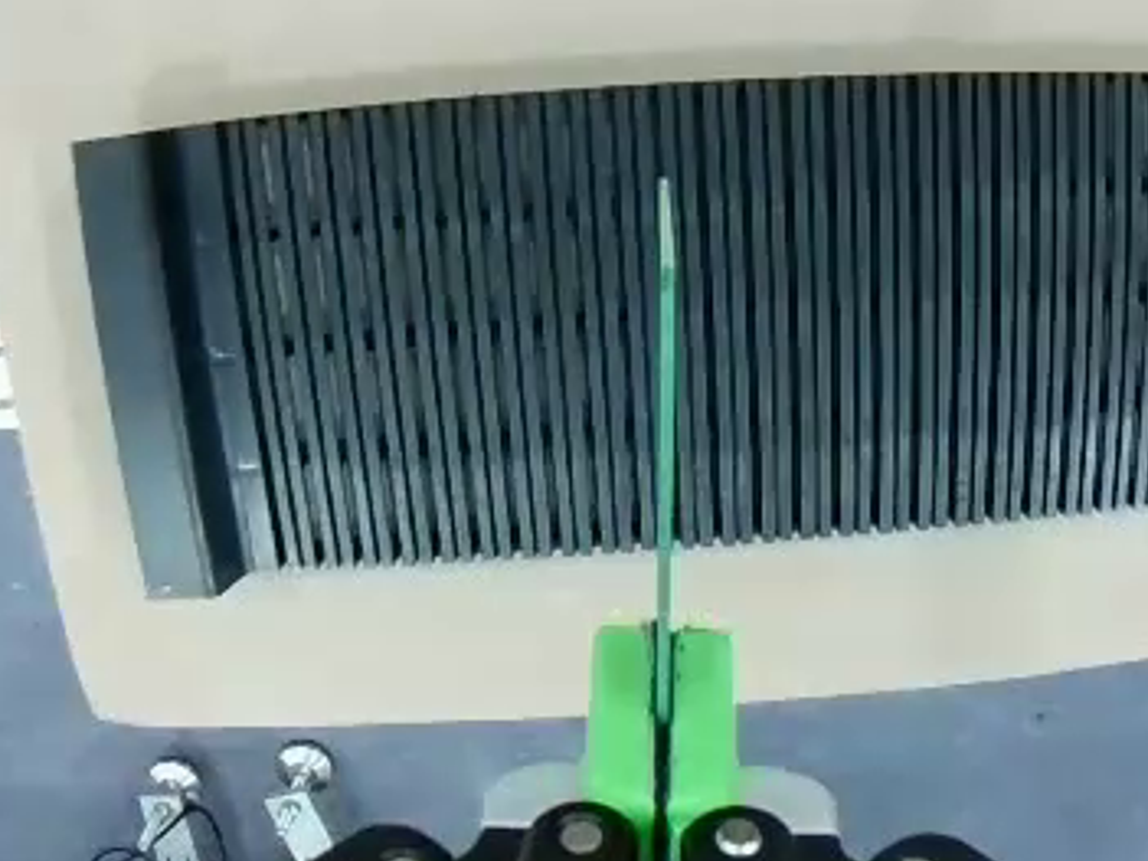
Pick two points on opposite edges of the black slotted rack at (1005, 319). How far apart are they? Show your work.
Physical size ~ 17.7 cm
Opposite edges: (706, 82), (742, 545)
Size in the image = sqrt((742 - 706)**2 + (545 - 82)**2) = 464 px
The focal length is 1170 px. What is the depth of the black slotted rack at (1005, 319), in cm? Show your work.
Depth = focal length * physical size / size in the image = 1170 * 17.7 / 464 = 44.6 cm
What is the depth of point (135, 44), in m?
0.415
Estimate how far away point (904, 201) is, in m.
0.422
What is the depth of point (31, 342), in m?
0.443
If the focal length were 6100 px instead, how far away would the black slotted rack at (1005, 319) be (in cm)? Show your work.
Depth = focal length * physical size / size in the image = 6100 * 17.7 / 464 = 232.7 cm
